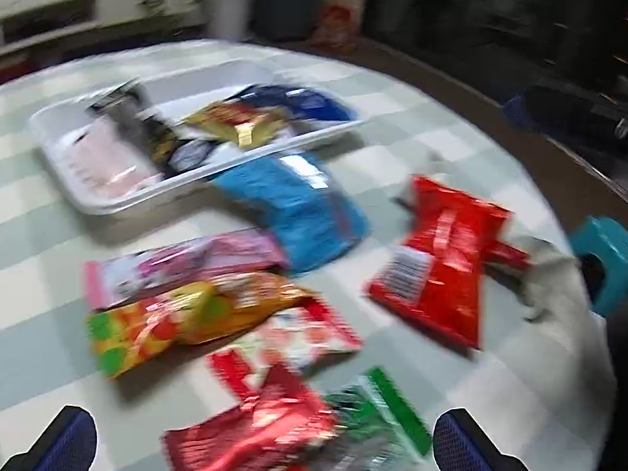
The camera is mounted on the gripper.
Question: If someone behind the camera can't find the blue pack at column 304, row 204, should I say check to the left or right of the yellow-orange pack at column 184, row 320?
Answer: Right.

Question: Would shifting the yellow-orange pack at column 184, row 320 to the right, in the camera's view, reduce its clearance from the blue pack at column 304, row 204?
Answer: Yes.

